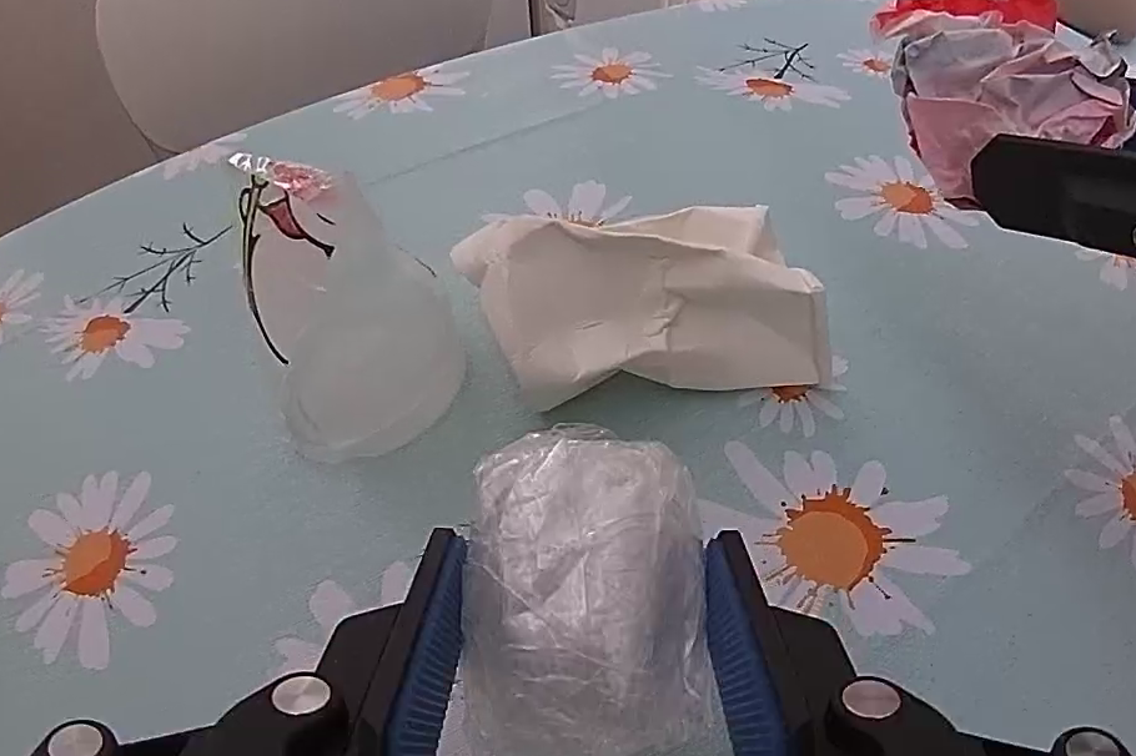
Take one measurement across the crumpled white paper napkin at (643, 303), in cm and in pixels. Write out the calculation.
True span ~ 8.2 cm
Edges: (486, 318), (822, 287)
Apparent span = sqrt((822 - 486)**2 + (318 - 287)**2) = 337 px
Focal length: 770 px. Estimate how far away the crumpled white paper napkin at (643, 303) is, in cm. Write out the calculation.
Distance from the camera = focal length * true span / apparent span = 770 * 8.2 / 337 = 18.7 cm
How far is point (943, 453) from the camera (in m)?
0.20
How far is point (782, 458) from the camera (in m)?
0.20
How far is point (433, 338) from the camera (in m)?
0.19
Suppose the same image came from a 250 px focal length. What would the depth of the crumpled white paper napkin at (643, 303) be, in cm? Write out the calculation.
Distance from the camera = focal length * true span / apparent span = 250 * 8.2 / 337 = 6.1 cm
